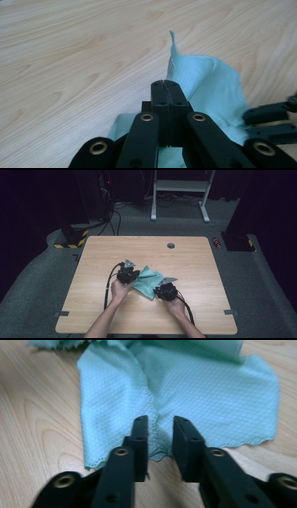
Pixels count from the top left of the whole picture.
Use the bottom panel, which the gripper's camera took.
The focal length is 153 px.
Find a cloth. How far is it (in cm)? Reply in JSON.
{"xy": [209, 392], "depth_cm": 11.6}
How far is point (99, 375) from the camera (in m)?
0.14
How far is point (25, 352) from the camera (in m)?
0.18
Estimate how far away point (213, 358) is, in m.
0.13
